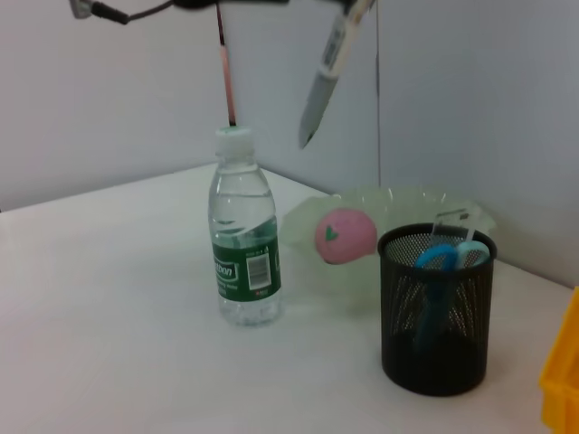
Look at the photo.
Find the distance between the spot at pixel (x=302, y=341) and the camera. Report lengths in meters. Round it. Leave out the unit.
0.48
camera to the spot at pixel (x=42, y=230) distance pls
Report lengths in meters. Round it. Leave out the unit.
0.76
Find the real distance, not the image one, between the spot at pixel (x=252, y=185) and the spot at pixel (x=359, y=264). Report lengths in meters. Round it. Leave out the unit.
0.12
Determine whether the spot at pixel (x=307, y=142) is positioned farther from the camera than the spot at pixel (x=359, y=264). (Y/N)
Y
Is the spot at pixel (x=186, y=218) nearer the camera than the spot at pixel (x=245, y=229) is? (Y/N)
N
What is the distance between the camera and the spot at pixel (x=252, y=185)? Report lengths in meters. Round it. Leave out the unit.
0.46
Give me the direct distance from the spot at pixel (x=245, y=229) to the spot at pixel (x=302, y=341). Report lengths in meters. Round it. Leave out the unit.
0.11
